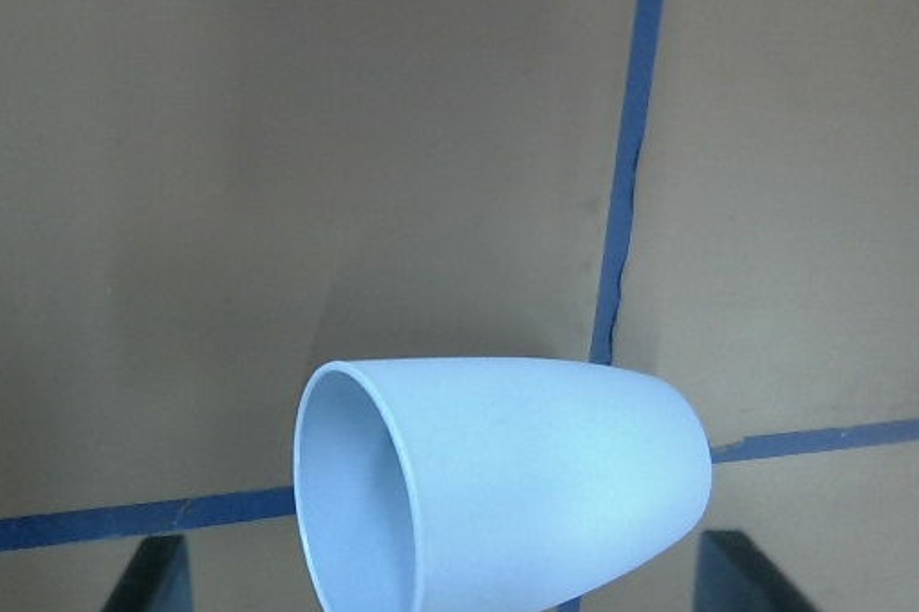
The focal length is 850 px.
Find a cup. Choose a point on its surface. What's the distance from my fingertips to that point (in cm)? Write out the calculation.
Where the fingertips would meet: pixel (440, 557), depth ≈ 15.9 cm
Cup: pixel (475, 491), depth ≈ 19.5 cm
Forward = object depth - fingertip depth = 19.5 - 15.9 = 3.6 cm
Right of the fingertips ≈ 1.1 cm
Down from the fingertips ≈ -0.6 cm
Straight-line distance = sqrt(forward^2 + right^2 + down^2) = sqrt(3.6^2 + 1.1^2 + (-0.6)^2) = 3.8 cm
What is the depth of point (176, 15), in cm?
21.2
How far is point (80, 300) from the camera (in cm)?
22.2
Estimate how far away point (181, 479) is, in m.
0.24
